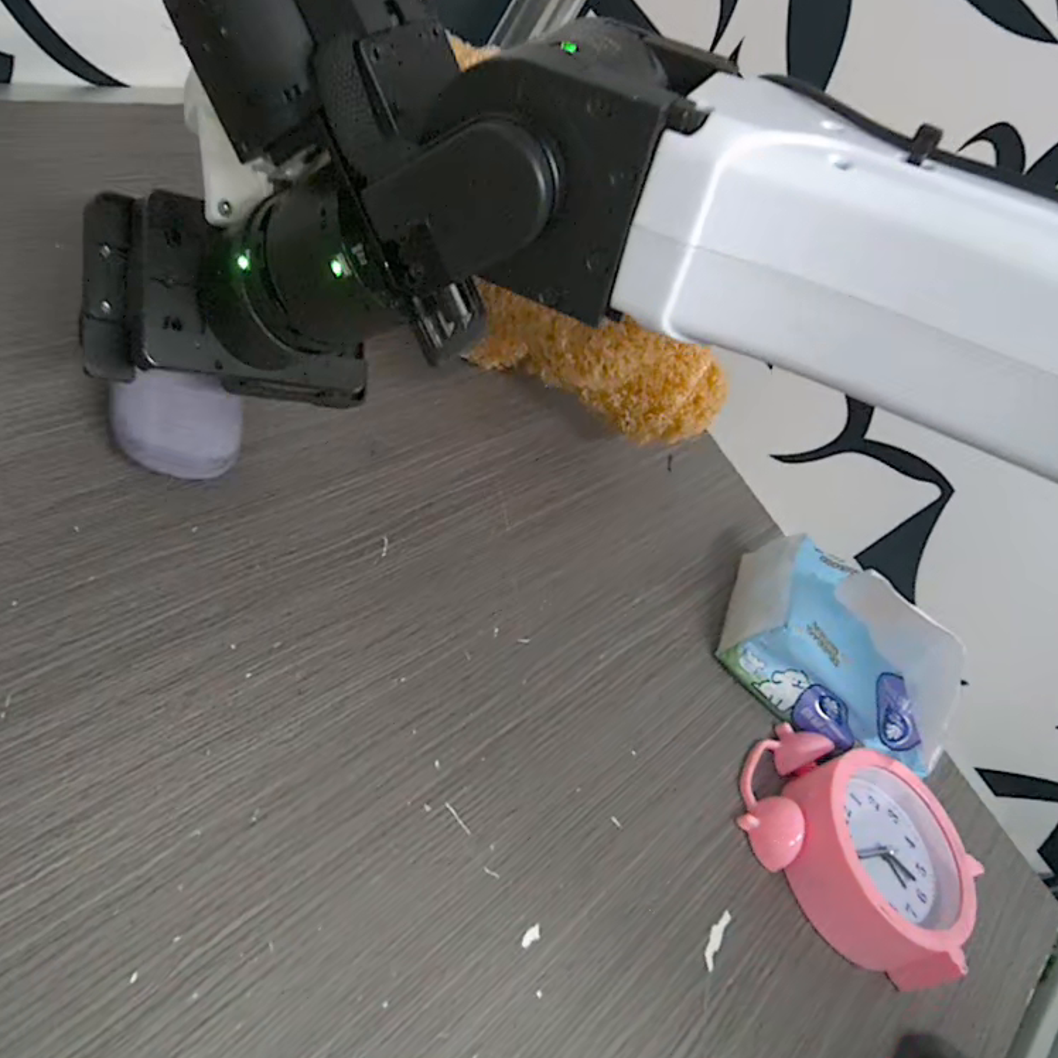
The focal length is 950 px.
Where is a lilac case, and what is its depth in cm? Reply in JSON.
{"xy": [176, 432], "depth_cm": 44.1}
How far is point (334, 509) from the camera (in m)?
0.50
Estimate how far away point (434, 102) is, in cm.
26.8
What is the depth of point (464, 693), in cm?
47.9
